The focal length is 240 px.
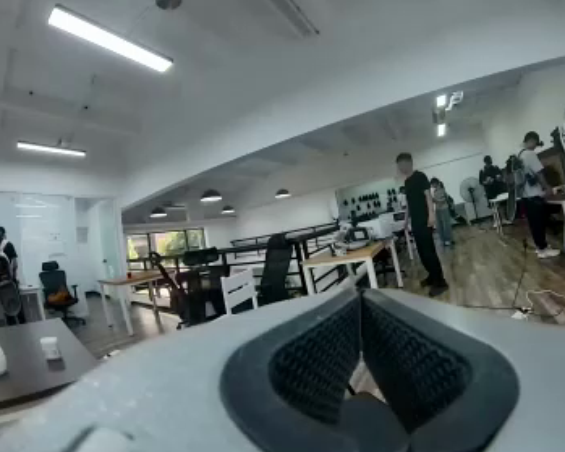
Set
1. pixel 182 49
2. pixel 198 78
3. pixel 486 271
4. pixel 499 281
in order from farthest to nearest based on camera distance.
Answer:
pixel 198 78 → pixel 182 49 → pixel 486 271 → pixel 499 281

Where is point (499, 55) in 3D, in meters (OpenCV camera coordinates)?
(1.993, -1.572, 1.319)

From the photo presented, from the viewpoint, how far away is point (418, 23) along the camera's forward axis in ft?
5.702

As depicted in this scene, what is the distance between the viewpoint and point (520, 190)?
2.067m

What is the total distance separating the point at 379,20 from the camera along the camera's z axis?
6.497 feet

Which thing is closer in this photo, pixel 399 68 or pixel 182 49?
pixel 399 68

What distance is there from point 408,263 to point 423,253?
1724mm

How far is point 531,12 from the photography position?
3.194ft

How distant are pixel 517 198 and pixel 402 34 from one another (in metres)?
2.497

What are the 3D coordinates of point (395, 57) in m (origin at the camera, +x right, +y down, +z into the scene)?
(1.116, -1.763, 1.955)

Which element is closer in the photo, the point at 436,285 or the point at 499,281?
the point at 499,281

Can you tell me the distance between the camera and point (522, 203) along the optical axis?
2156mm

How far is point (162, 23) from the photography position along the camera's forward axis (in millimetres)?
2369

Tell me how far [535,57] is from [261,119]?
3279 mm

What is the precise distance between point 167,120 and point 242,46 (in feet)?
7.390

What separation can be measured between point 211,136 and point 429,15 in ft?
11.279

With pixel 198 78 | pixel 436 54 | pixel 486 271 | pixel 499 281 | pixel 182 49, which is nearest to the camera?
pixel 436 54

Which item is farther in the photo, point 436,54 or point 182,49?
point 182,49

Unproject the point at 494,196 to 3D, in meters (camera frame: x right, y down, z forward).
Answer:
(4.249, -0.404, 3.726)

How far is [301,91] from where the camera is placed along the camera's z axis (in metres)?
2.673

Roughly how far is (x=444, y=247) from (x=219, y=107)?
503.7 centimetres

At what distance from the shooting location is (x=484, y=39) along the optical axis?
1.367 meters

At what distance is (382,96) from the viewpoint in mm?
2094
